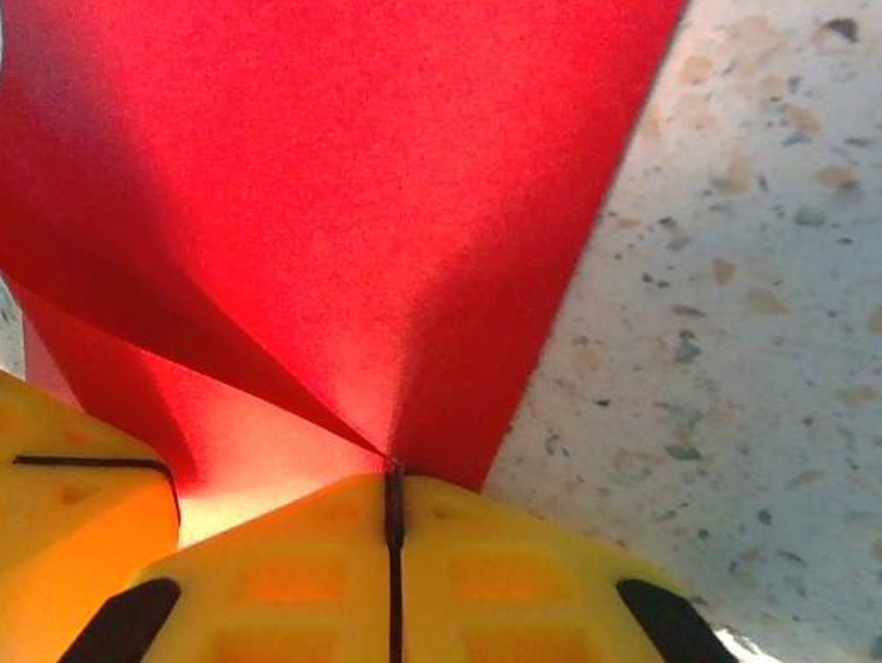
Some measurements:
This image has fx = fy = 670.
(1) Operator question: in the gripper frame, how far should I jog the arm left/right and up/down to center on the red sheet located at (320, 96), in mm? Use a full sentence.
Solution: Move the gripper 9 mm to the left and 55 mm up.
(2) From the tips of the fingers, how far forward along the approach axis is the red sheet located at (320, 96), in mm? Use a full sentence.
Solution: Along where the gripper points, the separation between its tips and the red sheet located at (320, 96) is 10 mm.
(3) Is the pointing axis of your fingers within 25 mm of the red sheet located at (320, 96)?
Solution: No
